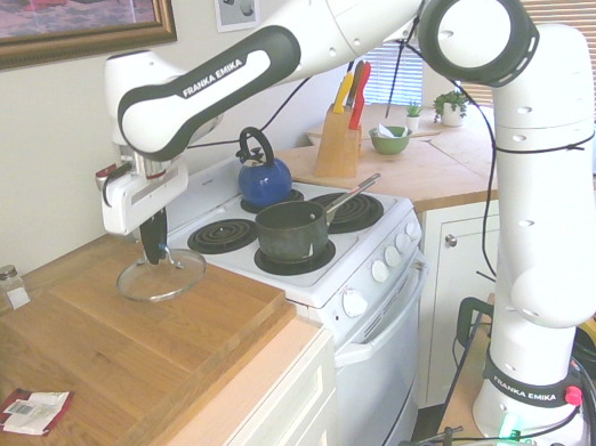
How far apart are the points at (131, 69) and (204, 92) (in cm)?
16.2
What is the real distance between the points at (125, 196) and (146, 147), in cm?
12.3
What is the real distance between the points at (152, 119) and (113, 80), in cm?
13.9
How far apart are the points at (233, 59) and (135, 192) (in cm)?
27.6
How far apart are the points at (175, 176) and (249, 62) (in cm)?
33.3
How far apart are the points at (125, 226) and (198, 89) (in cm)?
25.1
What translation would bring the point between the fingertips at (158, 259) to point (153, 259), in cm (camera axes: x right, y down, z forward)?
-0.5, -0.2, -1.1
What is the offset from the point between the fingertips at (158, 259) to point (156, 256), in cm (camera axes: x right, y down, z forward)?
0.3, -0.8, -1.8
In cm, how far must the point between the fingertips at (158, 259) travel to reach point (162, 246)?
2.7
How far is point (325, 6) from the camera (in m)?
0.54
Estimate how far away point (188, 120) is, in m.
0.57
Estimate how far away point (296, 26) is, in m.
0.54
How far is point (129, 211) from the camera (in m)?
0.69
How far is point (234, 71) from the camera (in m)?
0.55
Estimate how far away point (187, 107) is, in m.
0.56
